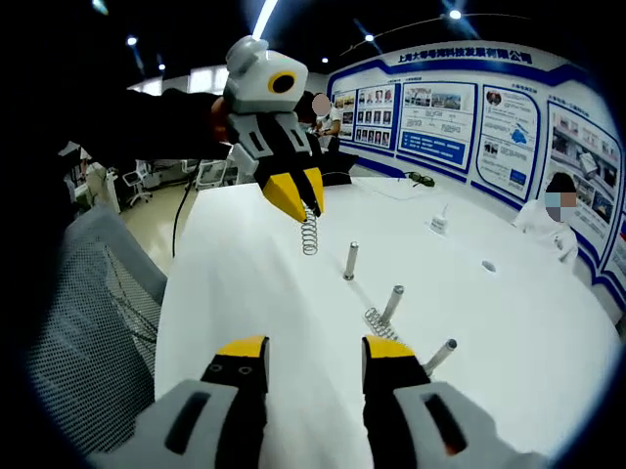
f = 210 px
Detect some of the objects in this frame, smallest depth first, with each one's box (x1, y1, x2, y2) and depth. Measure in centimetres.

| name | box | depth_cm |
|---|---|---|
| silver metal rod | [424, 339, 458, 376] | 13.7 |
| silver metal rod | [380, 285, 404, 325] | 20.0 |
| silver metal rod | [343, 241, 359, 280] | 29.6 |

